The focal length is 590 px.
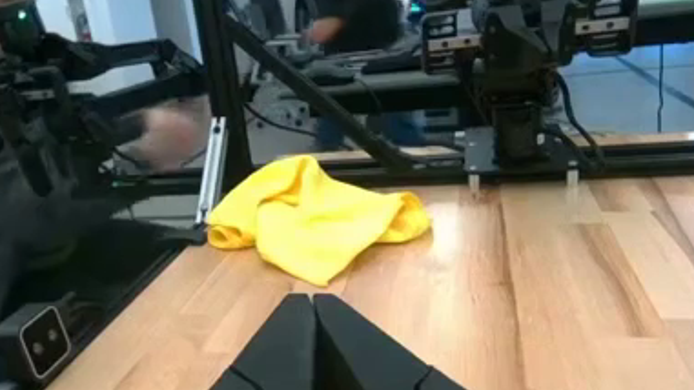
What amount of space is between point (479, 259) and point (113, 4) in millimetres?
5054

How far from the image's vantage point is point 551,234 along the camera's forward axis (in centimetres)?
61.4

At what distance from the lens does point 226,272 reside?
586 millimetres

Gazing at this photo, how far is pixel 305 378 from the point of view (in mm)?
71

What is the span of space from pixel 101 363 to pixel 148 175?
53.1 centimetres

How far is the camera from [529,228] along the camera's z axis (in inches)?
24.69

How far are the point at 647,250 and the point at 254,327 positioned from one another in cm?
35.8

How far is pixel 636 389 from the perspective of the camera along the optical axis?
0.390 meters

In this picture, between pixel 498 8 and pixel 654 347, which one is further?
pixel 498 8

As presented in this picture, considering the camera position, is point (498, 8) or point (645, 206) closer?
point (498, 8)

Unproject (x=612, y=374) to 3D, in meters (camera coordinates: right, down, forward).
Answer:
(0.170, 0.117, 0.405)

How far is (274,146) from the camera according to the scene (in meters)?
0.903

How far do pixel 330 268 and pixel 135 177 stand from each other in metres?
0.506

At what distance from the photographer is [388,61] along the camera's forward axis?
1.342 m

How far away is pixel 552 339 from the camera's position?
1.446 ft

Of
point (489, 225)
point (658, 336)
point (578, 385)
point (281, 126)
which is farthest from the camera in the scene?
point (281, 126)

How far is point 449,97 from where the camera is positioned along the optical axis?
48.41 inches

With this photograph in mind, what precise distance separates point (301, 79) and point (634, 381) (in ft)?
1.753

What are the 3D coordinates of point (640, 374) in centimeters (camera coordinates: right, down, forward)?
(18.7, 11.6, 40.5)

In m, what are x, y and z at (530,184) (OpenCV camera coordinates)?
(0.217, -0.011, 0.749)

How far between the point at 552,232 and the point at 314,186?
25.8 centimetres

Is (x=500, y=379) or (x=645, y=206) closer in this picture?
(x=500, y=379)

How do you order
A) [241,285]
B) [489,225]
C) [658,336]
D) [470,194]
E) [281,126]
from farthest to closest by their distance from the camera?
[281,126]
[470,194]
[489,225]
[241,285]
[658,336]
